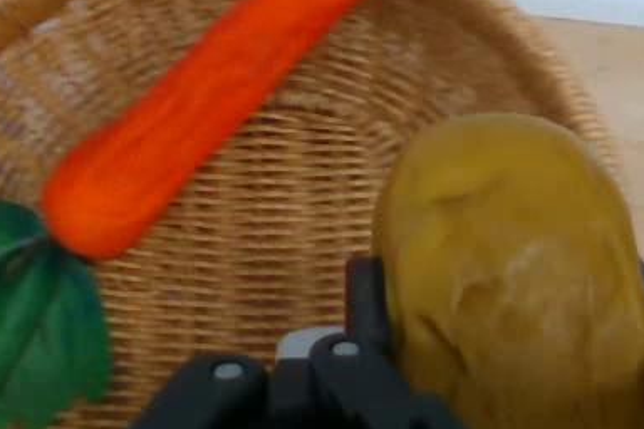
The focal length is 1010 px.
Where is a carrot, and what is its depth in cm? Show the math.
Position in the image: (220, 77)
Edge pixels: (201, 38), (267, 99)
Apparent size = √((267 - 201)² + (99 - 38)²) = 90 px
True size ≈ 3.0 cm
Depth = focal length × true size / apparent size = 1010 × 3.0 / 90 = 33.7 cm
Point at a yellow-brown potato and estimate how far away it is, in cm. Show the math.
Position in the image: (519, 280)
Edge pixels: (392, 324), (639, 272)
Apparent size = √((639 - 392)² + (324 - 272)²) = 252 px
True size ≈ 4.0 cm
Depth = focal length × true size / apparent size = 1010 × 4.0 / 252 = 16.0 cm
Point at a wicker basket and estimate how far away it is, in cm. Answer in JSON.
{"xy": [277, 178], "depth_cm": 38.2}
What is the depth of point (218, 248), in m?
0.380
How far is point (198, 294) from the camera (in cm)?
37.8
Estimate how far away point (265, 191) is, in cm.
38.2
